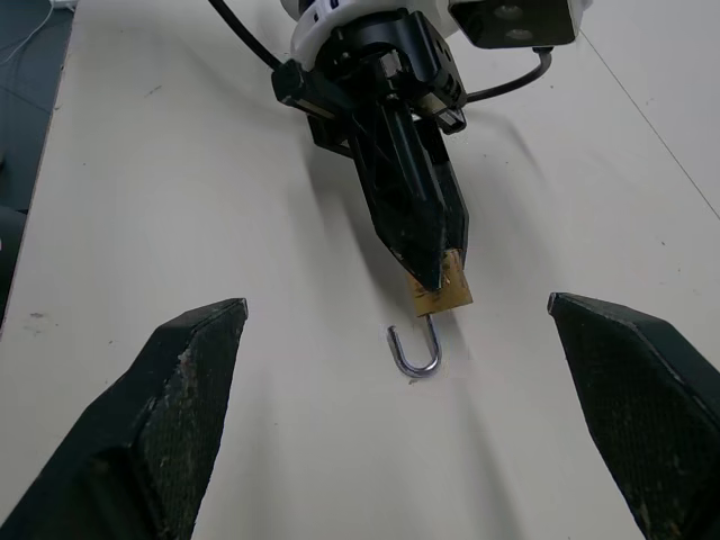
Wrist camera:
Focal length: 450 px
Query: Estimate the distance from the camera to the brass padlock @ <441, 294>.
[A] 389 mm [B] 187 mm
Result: [B] 187 mm
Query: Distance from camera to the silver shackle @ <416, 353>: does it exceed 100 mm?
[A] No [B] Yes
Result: [B] Yes
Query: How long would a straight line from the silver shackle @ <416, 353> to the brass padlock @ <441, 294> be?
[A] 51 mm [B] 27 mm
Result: [B] 27 mm
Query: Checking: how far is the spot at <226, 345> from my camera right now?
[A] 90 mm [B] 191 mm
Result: [A] 90 mm
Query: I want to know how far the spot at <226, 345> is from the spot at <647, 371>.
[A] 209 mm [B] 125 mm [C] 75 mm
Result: [C] 75 mm
